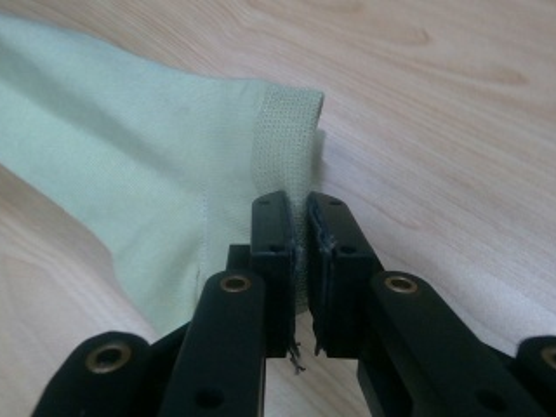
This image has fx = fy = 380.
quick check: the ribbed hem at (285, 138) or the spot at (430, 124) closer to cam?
Closer: the ribbed hem at (285, 138)
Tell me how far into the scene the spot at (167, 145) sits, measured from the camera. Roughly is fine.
It's 15 cm away.
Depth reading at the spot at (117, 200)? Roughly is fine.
16 cm from the camera.
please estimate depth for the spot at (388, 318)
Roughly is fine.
It's about 6 cm away.
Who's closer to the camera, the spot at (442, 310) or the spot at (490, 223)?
The spot at (442, 310) is nearer.
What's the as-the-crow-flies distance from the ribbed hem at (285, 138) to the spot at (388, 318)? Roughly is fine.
It comes to 7 cm.
